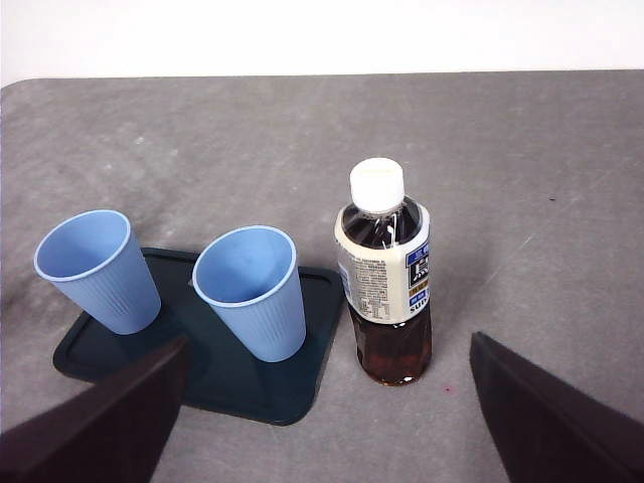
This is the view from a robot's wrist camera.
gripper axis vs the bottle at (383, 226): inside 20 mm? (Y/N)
N

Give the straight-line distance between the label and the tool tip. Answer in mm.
Approximately 162 mm.

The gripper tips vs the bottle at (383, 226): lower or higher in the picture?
The gripper tips are lower in the picture.

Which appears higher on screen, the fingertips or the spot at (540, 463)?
In the picture, the fingertips appear higher than the spot at (540, 463).

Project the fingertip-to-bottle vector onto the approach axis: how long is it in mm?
Around 146 mm forward.

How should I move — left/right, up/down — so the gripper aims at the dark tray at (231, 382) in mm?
The offset is 87 mm to the left and 191 mm down.

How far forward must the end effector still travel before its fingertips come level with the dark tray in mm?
About 225 mm, forward only.

